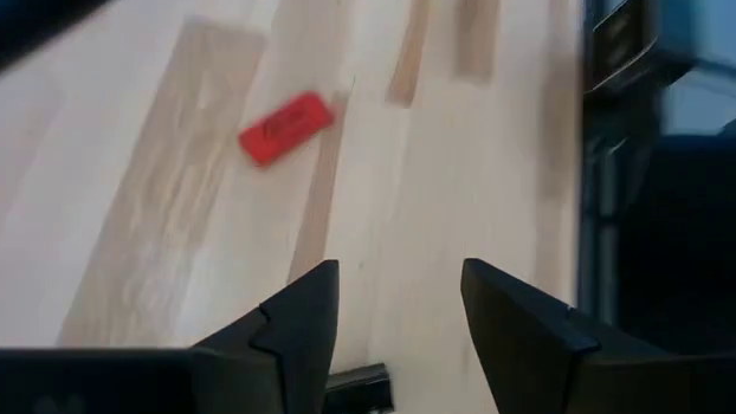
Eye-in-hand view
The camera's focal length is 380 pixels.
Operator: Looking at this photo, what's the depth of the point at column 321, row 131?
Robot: 20.5 centimetres from the camera.
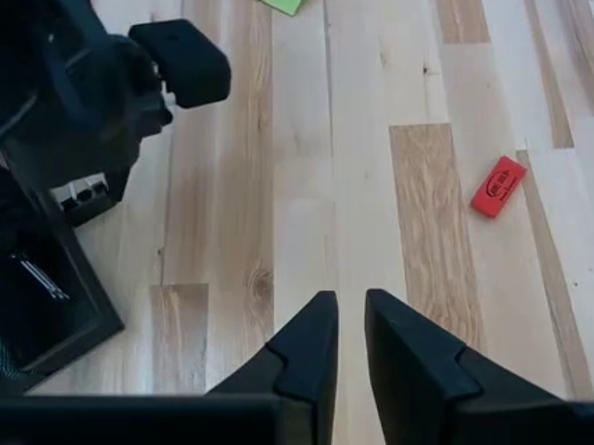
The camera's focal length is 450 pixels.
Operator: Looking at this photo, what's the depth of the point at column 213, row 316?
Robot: 29.5 centimetres from the camera.
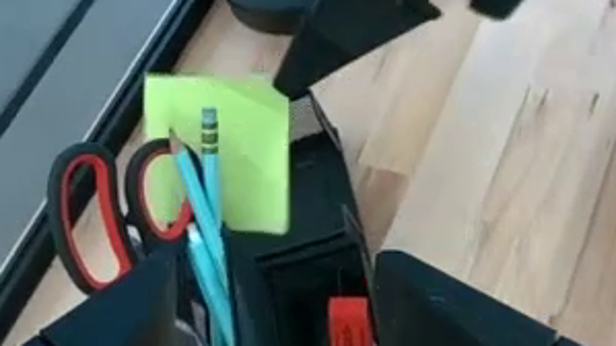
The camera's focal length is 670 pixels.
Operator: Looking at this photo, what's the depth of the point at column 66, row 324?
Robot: 7.6 centimetres from the camera.
